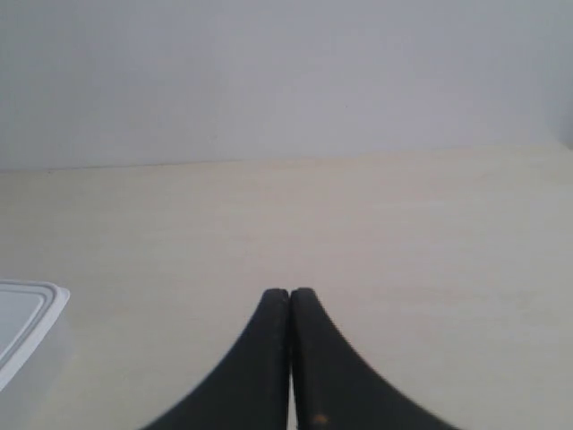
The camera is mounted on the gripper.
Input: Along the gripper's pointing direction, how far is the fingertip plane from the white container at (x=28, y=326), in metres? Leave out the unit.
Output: 0.174
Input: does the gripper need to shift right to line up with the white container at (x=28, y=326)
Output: no
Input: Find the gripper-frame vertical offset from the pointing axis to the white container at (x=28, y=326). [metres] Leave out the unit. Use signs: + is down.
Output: +0.128
